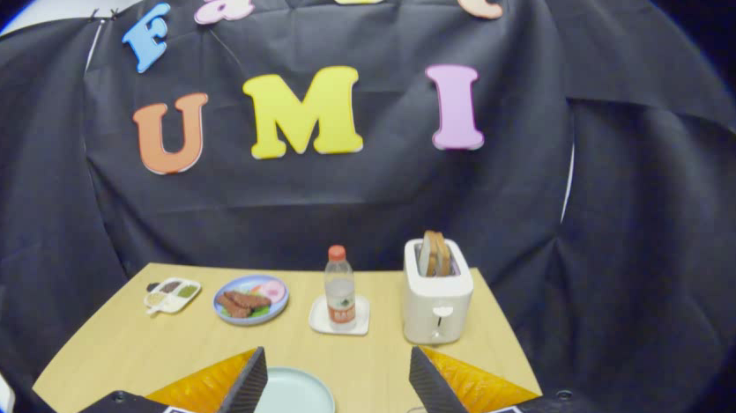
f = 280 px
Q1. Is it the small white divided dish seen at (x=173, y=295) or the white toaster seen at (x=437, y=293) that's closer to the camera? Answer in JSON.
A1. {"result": "white toaster"}

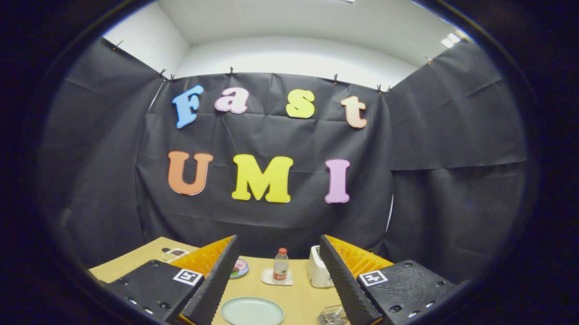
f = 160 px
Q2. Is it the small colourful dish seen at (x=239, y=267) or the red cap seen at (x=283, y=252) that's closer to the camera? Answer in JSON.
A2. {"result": "red cap"}

